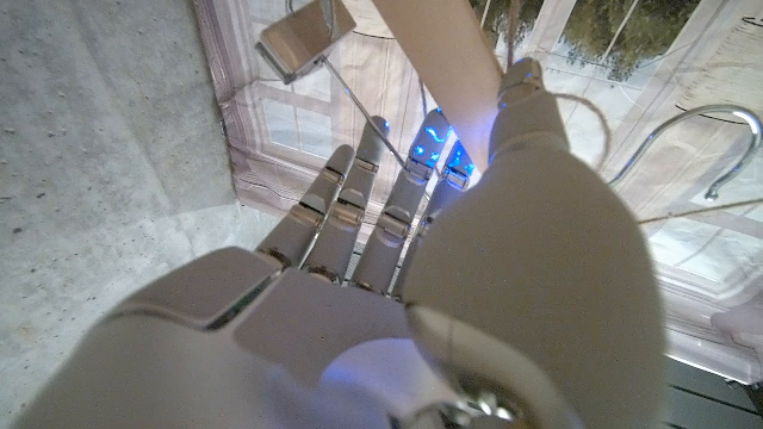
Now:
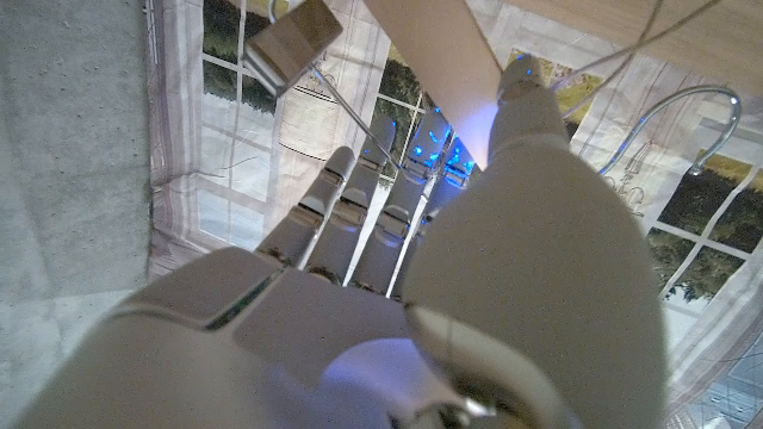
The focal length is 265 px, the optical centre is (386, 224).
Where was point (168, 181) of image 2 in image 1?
[233, 95]
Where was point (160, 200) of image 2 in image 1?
[230, 117]
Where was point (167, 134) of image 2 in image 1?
[220, 40]
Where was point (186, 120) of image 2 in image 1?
[235, 19]
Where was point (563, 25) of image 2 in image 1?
out of view
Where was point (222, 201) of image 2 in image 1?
[287, 108]
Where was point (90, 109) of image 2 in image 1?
[146, 22]
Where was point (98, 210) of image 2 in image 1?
[184, 133]
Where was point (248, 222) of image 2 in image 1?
[316, 127]
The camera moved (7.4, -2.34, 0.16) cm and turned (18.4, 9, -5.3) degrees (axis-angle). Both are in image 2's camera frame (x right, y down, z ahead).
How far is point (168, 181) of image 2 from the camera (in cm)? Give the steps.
Same point in image 1: (233, 95)
Lens distortion: small, but non-square pixels can throw off triangulation
Estimated depth ≈ 64.0 cm
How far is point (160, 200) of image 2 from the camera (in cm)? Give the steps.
Same point in image 1: (230, 117)
Lens distortion: small, but non-square pixels can throw off triangulation
Estimated depth ≈ 66.6 cm
